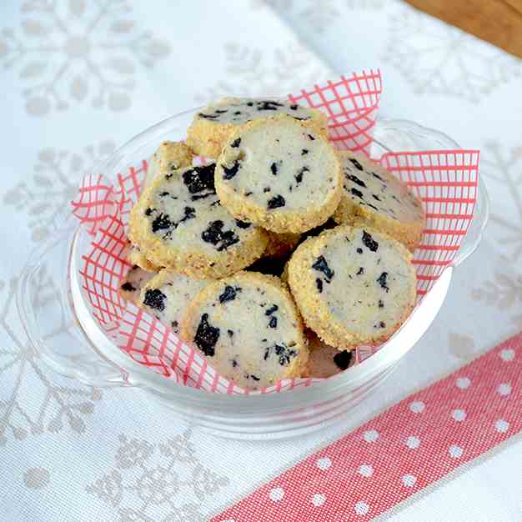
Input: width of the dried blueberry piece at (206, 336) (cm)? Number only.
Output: 0.8
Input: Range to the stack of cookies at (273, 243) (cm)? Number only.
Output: 42.1
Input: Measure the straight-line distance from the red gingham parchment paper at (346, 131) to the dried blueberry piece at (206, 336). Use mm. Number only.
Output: 104
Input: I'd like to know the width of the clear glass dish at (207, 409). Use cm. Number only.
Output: 14.3
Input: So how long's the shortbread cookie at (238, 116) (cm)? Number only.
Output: 4.9
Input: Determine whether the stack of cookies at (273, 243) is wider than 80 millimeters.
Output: yes
